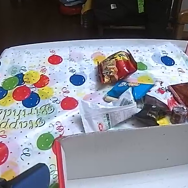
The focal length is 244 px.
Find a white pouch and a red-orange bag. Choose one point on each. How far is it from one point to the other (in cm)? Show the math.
White pouch: at (107, 115), depth ≈ 47.9 cm
Red-orange bag: at (117, 65), depth ≈ 56.5 cm
Difference across the image ≈ 11.5 cm
Depth difference = 56.5 − 47.9 = 8.6 cm
Distance = √(difference across the image² + depth difference²) = √(11.5² + 8.6²) = 14.4 cm
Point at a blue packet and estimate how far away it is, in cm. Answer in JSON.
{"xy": [128, 91], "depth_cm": 51.2}
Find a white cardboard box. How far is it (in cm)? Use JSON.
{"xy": [144, 148], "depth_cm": 38.2}
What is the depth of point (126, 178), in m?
0.407
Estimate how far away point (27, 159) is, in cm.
40.4
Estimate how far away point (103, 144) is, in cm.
35.2
